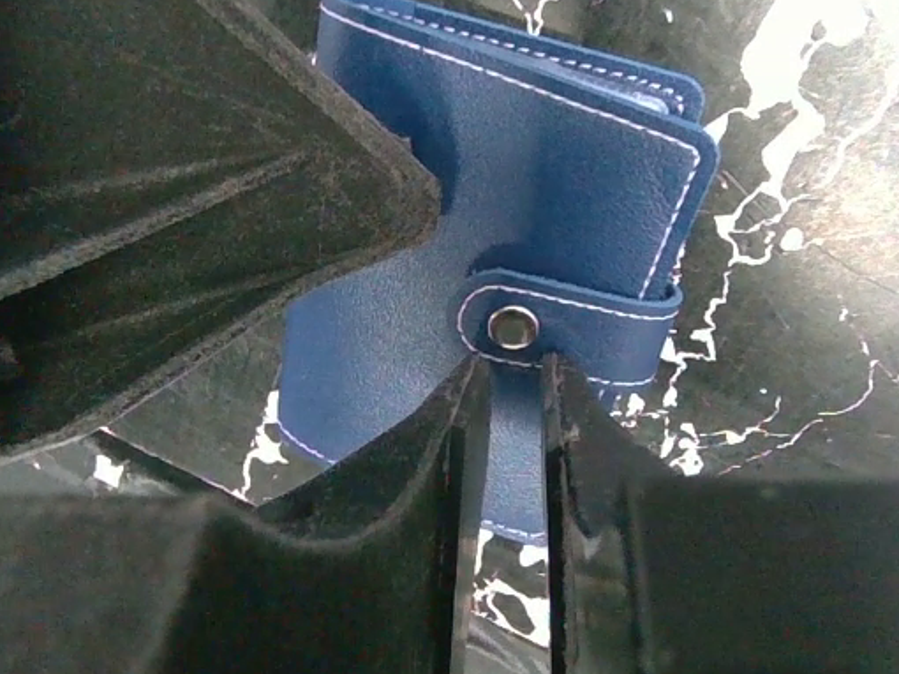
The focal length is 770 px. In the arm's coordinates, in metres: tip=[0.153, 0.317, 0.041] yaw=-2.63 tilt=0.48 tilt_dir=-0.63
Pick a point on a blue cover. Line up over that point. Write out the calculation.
Blue cover: at (552, 131)
Where the gripper would land: (518, 356)
Gap right in the picture ~ 0.006 m
Gap up in the picture ~ 0.046 m
Picture right, in the arm's axes = (cos(yaw), sin(yaw)) = (cos(-2.63), sin(-2.63)) = (-0.872, -0.490)
Picture up, in the arm's axes = (-sin(yaw), cos(yaw)) = (0.490, -0.872)
Move = gap right * picture right + gap up * picture up = 0.006 * (-0.872, -0.490) + 0.046 * (0.490, -0.872) = (0.017, -0.043) m
Goal = tip + move = (0.153, 0.317) + (0.017, -0.043) = (0.170, 0.274) m
Distance to move = sqrt(0.017**2 + (-0.043)**2) = 0.046 m
Lined up before moving (within 0.02 m)? 0.046 >= 0.02, so no
